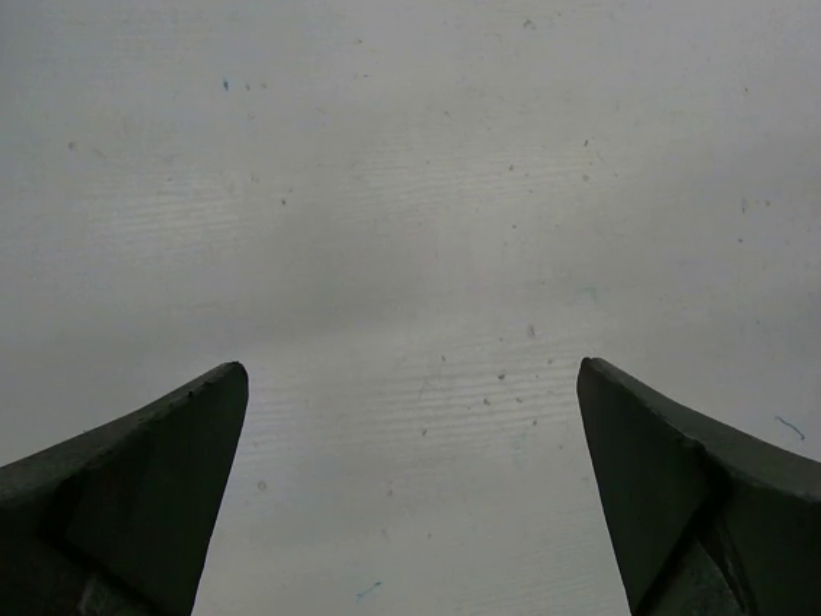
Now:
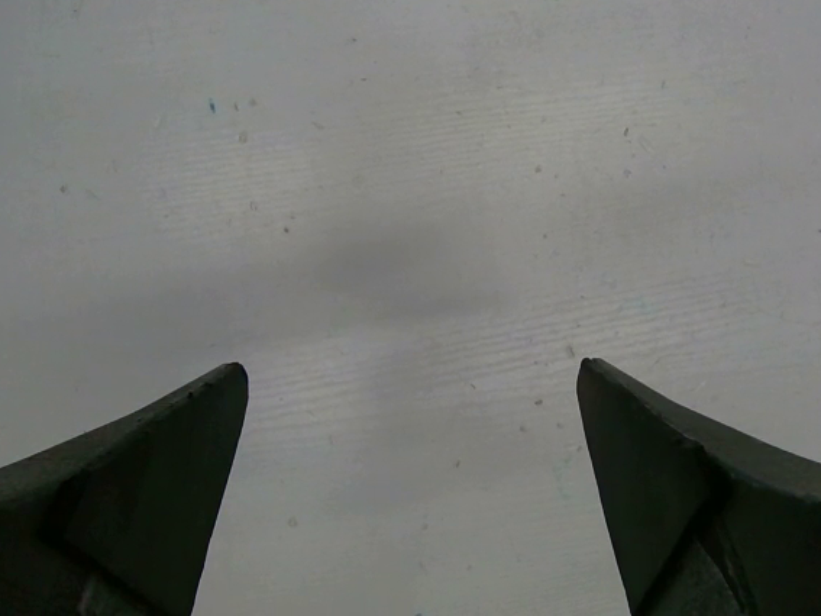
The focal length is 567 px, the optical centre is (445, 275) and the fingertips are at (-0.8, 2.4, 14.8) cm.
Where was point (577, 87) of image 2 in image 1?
[546, 102]
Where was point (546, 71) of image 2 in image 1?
[522, 86]
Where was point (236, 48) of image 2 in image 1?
[253, 36]
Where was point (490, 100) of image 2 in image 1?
[473, 105]
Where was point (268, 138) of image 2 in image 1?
[275, 118]
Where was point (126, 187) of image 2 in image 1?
[136, 151]
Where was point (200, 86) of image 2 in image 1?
[216, 65]
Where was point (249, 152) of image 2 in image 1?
[256, 129]
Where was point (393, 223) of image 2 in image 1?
[381, 205]
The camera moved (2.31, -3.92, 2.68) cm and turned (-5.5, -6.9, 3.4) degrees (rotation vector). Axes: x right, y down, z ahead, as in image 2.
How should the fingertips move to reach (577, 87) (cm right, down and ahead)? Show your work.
Same point in image 1: (546, 102)
Lens distortion: small
Corrected for the turn = (546, 102) rotated by (5.5, 6.9, -3.4) degrees = (610, 26)
Disparity in y = 26 − 87 = -61 px
Pixels from centre = 26 − 275 = -249 px
Depth = (focal length × move down − pixels from centre × move ahead) ÷ disparity = (567 × (-3.92) − (-249) × 2.68) ÷ (-61) = (-2222.64 − (-667.32)) ÷ (-61) = -1555.32 ÷ (-61) = 25.5 cm
Right of the camera = (x − centre x) × depth ÷ focal length = (577 − 445) × 25.5 ÷ 567 = 5.9 cm
Down from the camera = (y − centre y) × depth ÷ focal length = (87 − 275) × 25.5 ÷ 567 = -8.5 cm
Offset = (right, down, depth) − fingertips = (5.9, -8.5, 25.5) − (-0.8, 2.4, 14.8) = (6.7, -10.9, 10.7) cm
Between the fingers? no
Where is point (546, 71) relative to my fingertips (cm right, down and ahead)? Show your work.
Same point in image 1: (522, 86)
Lens distortion: small
Corrected for the turn = (522, 86) rotated by (5.5, 6.9, -3.4) degrees = (584, 11)
Disparity in y = 11 − 71 = -60 px
Pixels from centre = 11 − 275 = -264 px
Depth = (focal length × move down − pixels from centre × move ahead) ÷ disparity = (567 × (-3.92) − (-264) × 2.68) ÷ (-60) = (-2222.64 − (-707.52)) ÷ (-60) = -1515.12 ÷ (-60) = 25.3 cm
Right of the camera = (x − centre x) × depth ÷ focal length = (546 − 445) × 25.3 ÷ 567 = 4.5 cm
Down from the camera = (y − centre y) × depth ÷ focal length = (71 − 275) × 25.3 ÷ 567 = -9.1 cm
Offset = (right, down, depth) − fingertips = (4.5, -9.1, 25.3) − (-0.8, 2.4, 14.8) = (5.3, -11.5, 10.5) cm
Between the fingers? no
